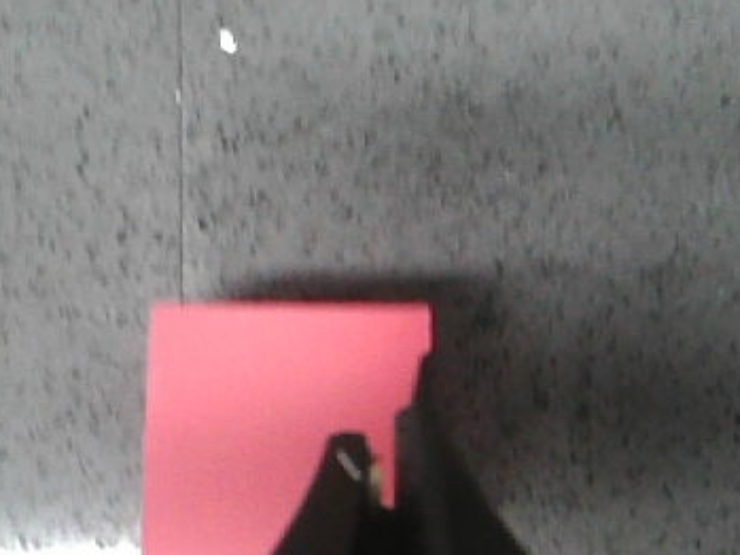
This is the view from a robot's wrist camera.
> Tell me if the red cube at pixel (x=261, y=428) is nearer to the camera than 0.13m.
nope
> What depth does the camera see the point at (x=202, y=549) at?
~0.224m
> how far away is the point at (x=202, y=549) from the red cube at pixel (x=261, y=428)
~0.028m
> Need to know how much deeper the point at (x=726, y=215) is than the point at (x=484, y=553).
~0.208m
